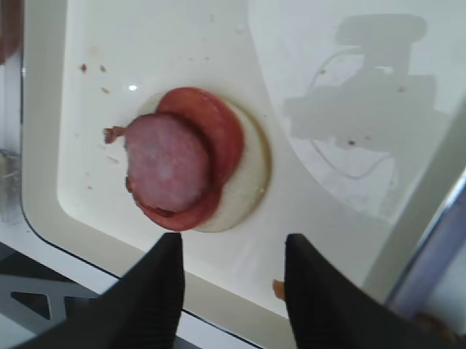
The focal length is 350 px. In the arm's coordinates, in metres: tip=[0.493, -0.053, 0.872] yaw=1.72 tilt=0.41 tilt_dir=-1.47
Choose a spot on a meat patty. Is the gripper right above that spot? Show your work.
Meat patty: pixel (169, 162)
Going straight down, the gripper lands at: (301, 167)
Offset right in the picture ≈ -0.062 m
Offset up in the picture ≈ 0.007 m
Picture right, in the arm's axes = (cos(yaw), sin(yaw)) = (cos(1.72), sin(1.72)) = (-0.149, 0.989)
Picture up, in the arm's axes = (-sin(yaw), cos(yaw)) = (-0.989, -0.149)
Move = offset right × picture right + offset up × picture up = -0.062 × (-0.149, 0.989) + 0.007 × (-0.989, -0.149) = (0.002, -0.062) m
Goal = tip + move = (0.493, -0.053) + (0.002, -0.062) = (0.495, -0.115) m
Distance to move = √(0.002² + (-0.062)²) = 0.062 m
Lined up (within 0.02 m)? 0.062 ≥ 0.02, so no
